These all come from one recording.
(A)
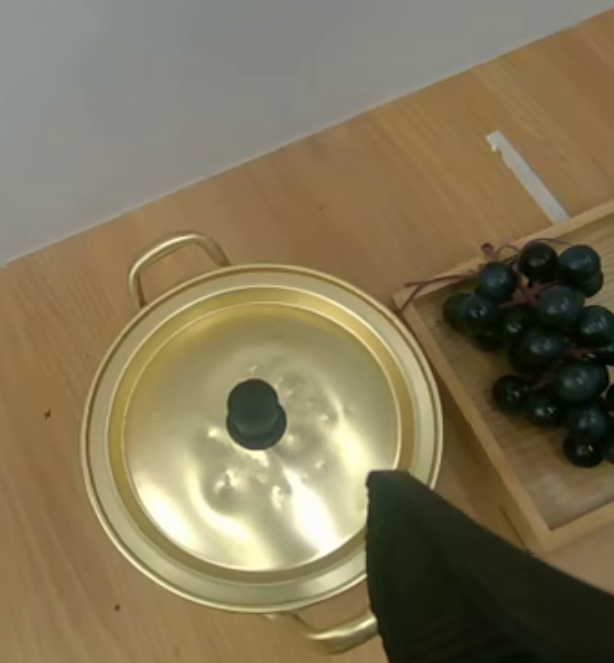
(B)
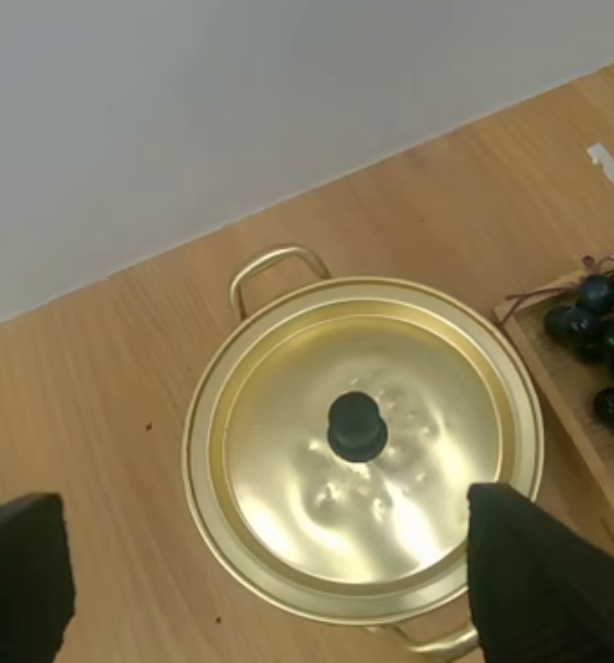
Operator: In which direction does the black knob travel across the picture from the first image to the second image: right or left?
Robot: Right
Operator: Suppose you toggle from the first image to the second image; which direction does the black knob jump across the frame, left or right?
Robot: Right
